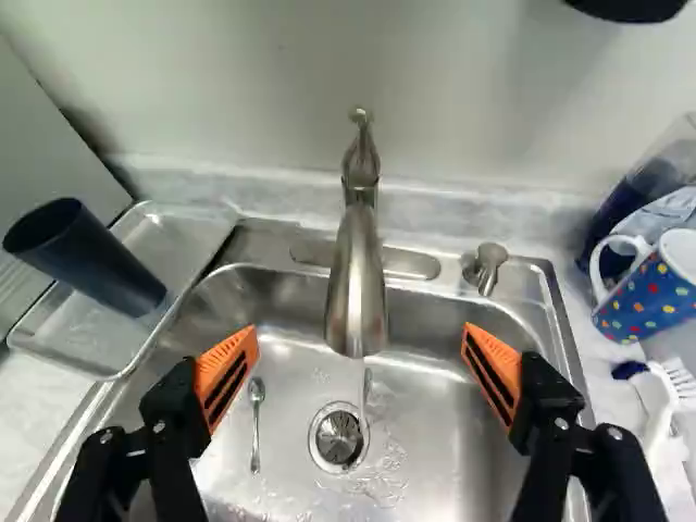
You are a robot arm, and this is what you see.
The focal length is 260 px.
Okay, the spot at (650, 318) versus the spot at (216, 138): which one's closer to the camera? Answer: the spot at (650, 318)
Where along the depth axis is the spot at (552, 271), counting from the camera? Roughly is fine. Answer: 418 millimeters
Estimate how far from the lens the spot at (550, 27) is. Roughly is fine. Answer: 257 millimeters
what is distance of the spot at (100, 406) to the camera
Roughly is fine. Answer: 329 millimeters
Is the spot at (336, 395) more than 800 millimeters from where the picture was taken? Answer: nope
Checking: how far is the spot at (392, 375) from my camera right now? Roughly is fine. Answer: 515 millimeters
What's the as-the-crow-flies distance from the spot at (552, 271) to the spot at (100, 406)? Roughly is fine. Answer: 679 millimeters
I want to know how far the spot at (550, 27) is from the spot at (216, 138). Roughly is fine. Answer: 481 millimeters
